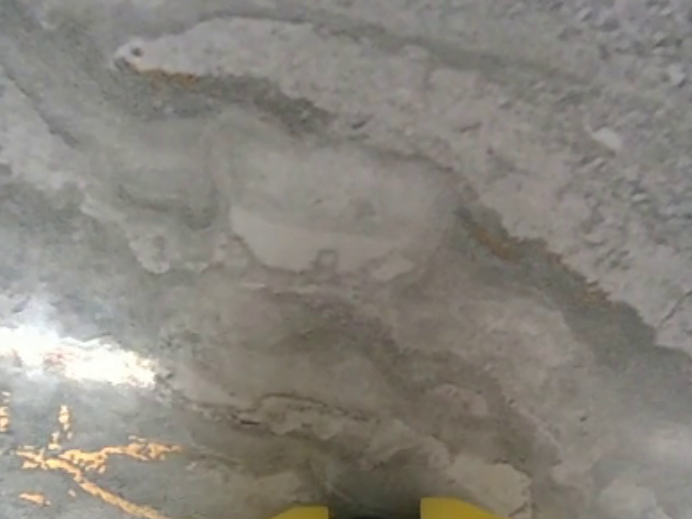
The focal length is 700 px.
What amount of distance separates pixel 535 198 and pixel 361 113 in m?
0.022

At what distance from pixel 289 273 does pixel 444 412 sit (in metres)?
0.027

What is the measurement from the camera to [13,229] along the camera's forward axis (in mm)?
77

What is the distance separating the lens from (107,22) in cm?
7.0

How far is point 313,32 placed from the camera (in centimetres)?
7.1

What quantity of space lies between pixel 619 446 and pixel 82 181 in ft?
0.242

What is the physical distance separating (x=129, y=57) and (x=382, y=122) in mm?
27

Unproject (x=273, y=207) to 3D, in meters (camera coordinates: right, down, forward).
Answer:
(-0.008, -0.006, 0.077)

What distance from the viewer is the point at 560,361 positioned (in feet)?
0.280

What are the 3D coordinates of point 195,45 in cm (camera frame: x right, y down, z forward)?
(-1.5, -2.2, 7.1)

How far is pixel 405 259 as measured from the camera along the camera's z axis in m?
0.080

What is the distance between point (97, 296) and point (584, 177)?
5.7 cm

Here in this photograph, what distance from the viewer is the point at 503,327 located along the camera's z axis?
0.083 metres

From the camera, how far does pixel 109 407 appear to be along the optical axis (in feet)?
0.281

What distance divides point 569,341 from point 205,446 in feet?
0.155

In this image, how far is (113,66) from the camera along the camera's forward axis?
7.2cm

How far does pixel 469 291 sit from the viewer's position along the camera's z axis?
0.268 feet

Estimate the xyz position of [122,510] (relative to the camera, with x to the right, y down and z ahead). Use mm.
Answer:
(-29, 33, 91)
